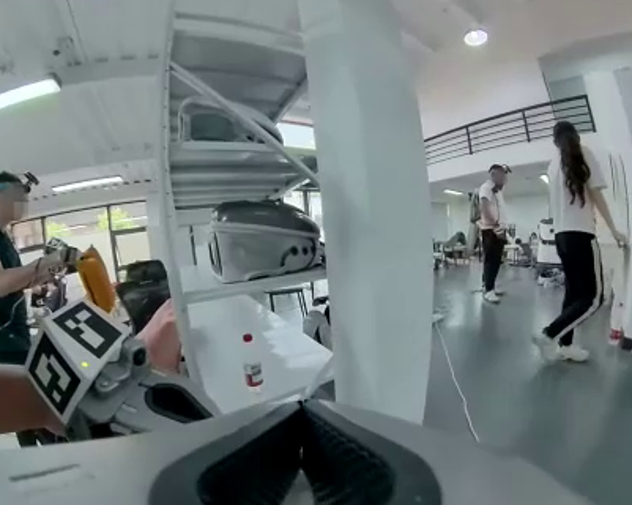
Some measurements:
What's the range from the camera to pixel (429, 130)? About 5.93 m from the camera.
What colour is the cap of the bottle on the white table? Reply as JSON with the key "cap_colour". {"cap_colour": "red"}
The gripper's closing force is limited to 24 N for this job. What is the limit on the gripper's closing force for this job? The closing force is limited to 24 N.
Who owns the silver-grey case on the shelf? Can't tell from the photo.
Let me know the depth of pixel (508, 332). Close to 1.63 m.
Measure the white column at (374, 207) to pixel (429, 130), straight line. 6.93 m or so.
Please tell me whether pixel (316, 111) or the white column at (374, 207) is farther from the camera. That's pixel (316, 111).
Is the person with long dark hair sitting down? No, that person is on their feet.
